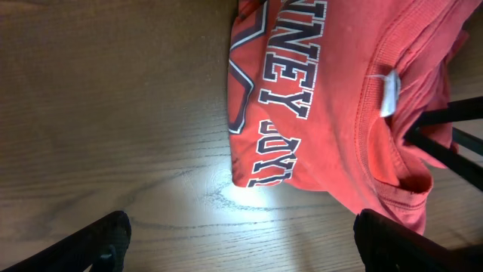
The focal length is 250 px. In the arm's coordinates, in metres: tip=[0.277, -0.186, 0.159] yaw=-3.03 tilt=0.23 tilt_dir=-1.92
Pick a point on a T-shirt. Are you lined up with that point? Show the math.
T-shirt: pixel (314, 140)
Going straight down, the gripper lands at: (226, 128)
Error right in the picture: about 0.069 m
Error up in the picture: about 0.004 m
Picture right, in the arm's axes = (cos(yaw), sin(yaw)) = (cos(-3.03), sin(-3.03)) = (-0.994, -0.111)
Picture up, in the arm's axes = (-sin(yaw), cos(yaw)) = (0.111, -0.994)
Move = error right * picture right + error up * picture up = 0.069 * (-0.994, -0.111) + 0.004 * (0.111, -0.994) = (-0.068, -0.012) m
New position = tip + move = (0.277, -0.186) + (-0.068, -0.012) = (0.209, -0.198) m
Length of the move = sqrt((-0.068)^2 + (-0.012)^2) = 0.069 m
Lined up (within 0.02 m)? 0.069 >= 0.02, so no
